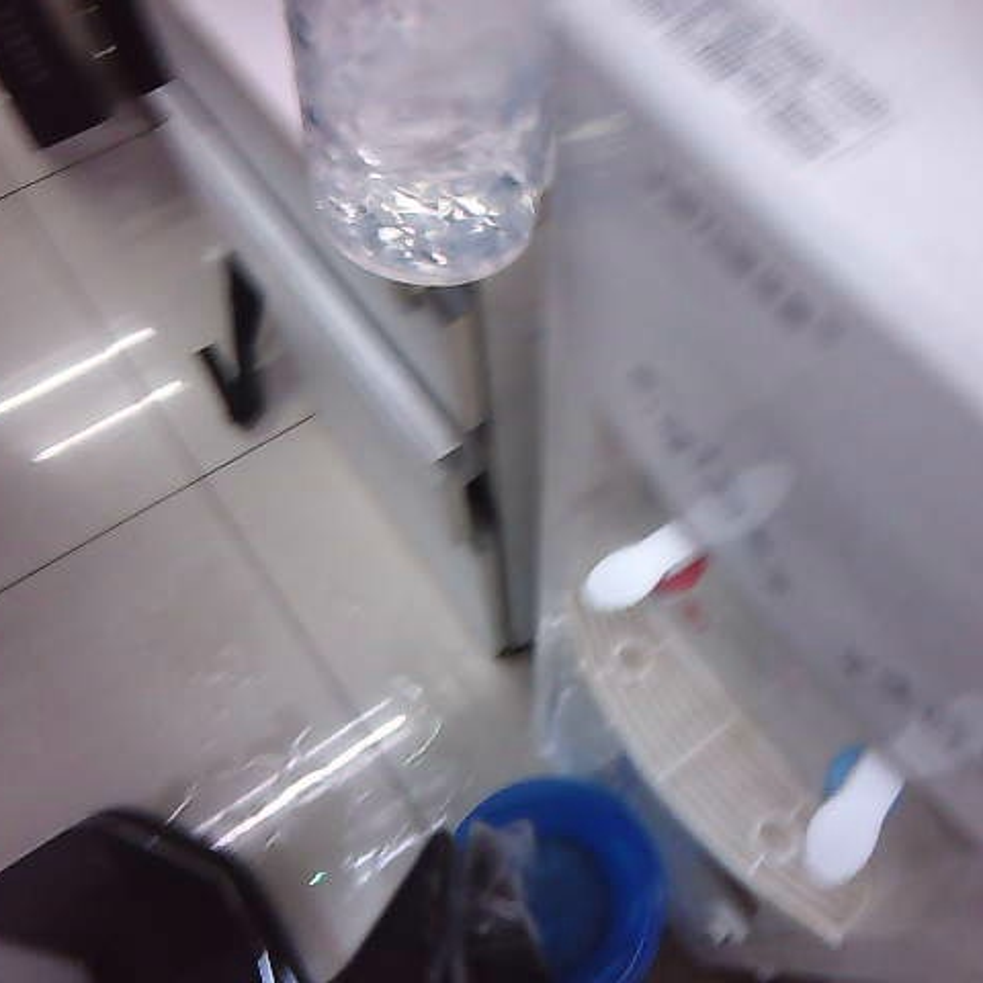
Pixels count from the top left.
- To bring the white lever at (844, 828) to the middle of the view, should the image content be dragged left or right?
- left
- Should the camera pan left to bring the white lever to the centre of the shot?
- no
